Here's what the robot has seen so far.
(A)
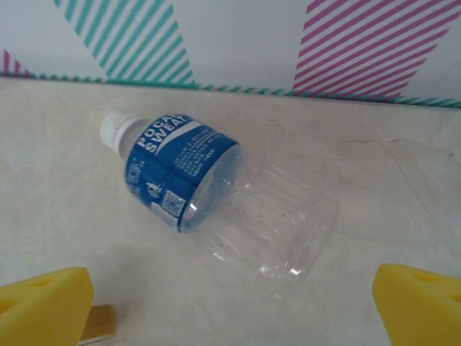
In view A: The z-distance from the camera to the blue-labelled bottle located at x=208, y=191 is 0.172 m.
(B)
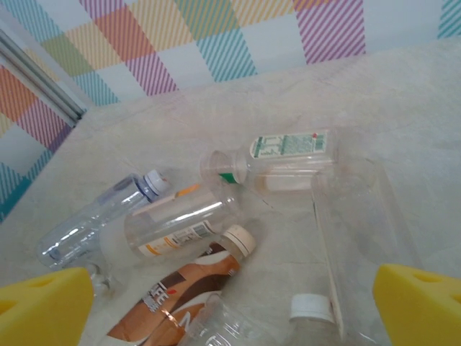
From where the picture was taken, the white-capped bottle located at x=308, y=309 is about 0.200 m away.
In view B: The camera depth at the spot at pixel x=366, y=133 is 0.323 m.
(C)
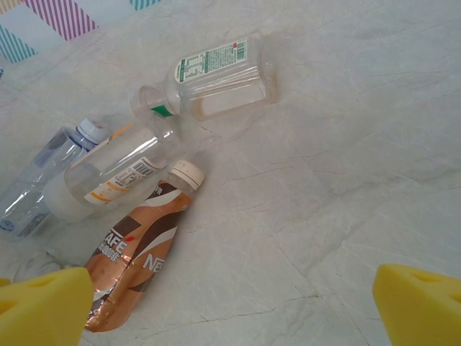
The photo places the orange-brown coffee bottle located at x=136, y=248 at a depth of 0.239 m.
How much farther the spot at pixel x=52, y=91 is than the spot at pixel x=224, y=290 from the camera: 0.246 m.
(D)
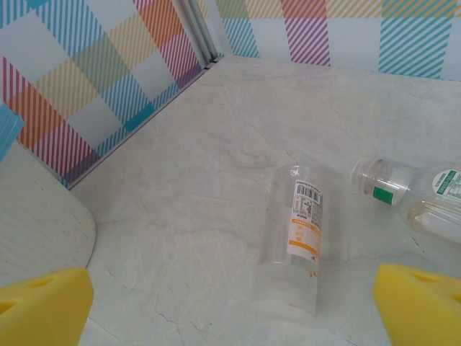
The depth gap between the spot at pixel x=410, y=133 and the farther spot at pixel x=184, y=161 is 0.118 m.
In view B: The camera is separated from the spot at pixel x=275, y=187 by 0.311 m.
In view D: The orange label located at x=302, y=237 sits 0.260 m from the camera.
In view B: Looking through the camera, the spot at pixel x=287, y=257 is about 0.274 m away.
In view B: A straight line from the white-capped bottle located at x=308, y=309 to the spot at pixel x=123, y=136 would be 0.464 m long.
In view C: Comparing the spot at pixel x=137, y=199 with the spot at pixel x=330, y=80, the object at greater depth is the spot at pixel x=137, y=199.
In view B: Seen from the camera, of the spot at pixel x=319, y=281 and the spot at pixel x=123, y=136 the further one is the spot at pixel x=123, y=136.
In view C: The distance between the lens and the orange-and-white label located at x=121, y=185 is 0.295 m.
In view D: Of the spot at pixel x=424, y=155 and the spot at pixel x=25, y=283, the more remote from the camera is the spot at pixel x=424, y=155.
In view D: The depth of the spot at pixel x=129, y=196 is 0.466 m.
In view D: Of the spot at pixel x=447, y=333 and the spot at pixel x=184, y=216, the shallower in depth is the spot at pixel x=447, y=333.
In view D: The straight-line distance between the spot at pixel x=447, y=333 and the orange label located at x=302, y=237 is 0.199 m.
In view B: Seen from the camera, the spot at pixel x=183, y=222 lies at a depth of 0.289 m.
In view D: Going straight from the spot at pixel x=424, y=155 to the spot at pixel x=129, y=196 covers 0.420 m.
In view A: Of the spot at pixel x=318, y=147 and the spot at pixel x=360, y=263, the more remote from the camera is the spot at pixel x=318, y=147.
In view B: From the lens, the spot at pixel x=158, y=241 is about 0.297 m away.
